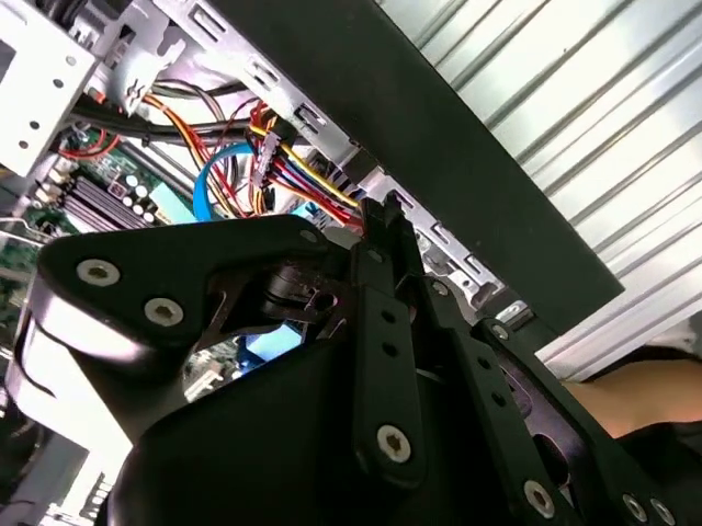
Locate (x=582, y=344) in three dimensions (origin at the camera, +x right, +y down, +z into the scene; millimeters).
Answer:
(240, 86, 443)

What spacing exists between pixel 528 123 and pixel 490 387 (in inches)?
11.59

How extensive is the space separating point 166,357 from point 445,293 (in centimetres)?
8.1

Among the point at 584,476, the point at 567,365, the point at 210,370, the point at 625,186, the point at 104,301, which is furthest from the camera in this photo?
the point at 567,365

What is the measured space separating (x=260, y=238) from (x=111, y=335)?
0.141ft

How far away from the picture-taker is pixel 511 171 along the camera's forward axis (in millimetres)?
162

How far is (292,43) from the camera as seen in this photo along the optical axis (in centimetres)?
13.8

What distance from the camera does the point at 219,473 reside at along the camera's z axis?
5.7 cm

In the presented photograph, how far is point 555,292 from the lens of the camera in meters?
0.19

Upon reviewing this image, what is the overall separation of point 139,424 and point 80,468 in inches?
16.61

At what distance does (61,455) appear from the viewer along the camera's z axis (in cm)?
37.9

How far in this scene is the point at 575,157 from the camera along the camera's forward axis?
13.50 inches

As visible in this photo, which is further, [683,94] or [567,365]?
[567,365]

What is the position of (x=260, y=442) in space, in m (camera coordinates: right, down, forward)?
(-0.013, 0.027, 0.064)

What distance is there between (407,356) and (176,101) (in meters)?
0.29

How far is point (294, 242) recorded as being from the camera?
108mm

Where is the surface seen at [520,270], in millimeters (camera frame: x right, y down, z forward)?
(73, 4, 185)

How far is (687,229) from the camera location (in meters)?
0.38

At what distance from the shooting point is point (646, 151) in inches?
13.43

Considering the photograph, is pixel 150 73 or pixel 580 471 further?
pixel 150 73

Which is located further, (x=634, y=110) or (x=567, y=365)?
(x=567, y=365)

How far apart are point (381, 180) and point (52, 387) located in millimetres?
125

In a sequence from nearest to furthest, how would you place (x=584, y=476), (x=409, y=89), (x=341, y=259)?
(x=584, y=476)
(x=341, y=259)
(x=409, y=89)
